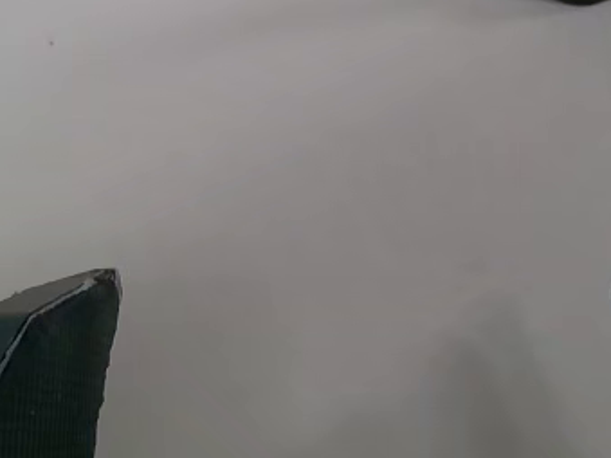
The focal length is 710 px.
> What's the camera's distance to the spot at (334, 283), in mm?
The spot at (334, 283) sits about 138 mm away.
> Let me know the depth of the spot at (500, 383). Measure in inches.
I'd estimate 4.8 in.
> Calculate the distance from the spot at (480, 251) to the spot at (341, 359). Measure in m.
The distance is about 0.035 m.
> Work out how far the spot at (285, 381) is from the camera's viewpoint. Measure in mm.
Looks like 125 mm.
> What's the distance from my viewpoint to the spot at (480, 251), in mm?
I'd estimate 139 mm.
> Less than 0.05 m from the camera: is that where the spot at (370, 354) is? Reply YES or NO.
NO
